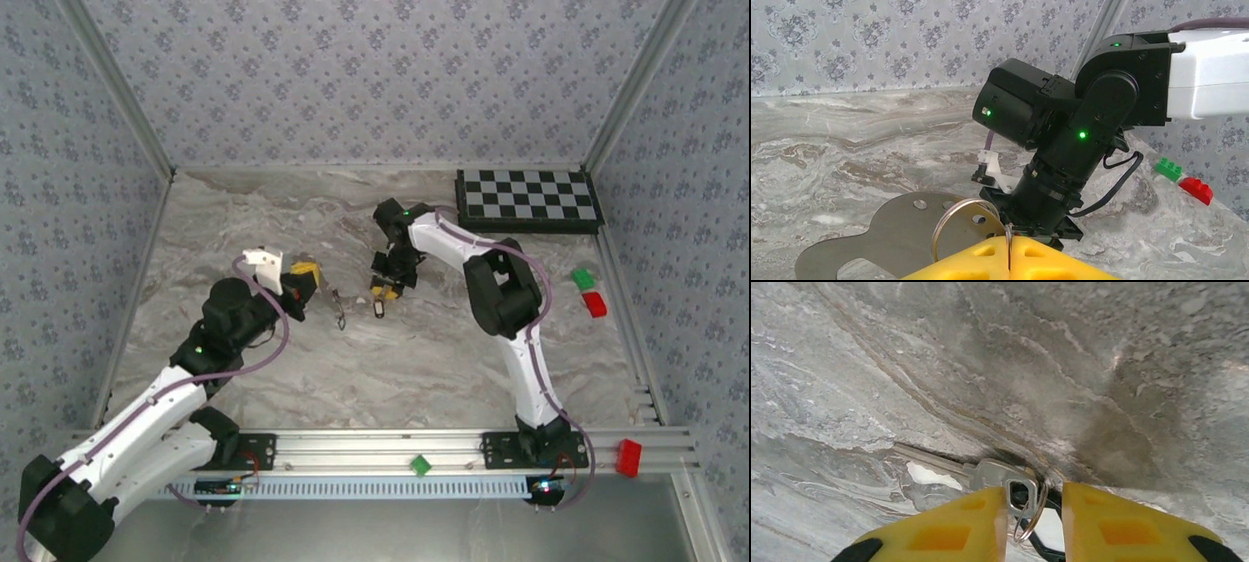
Compared with the jaws, is the silver key at (x=987, y=469) on the left or the right?
Answer: left
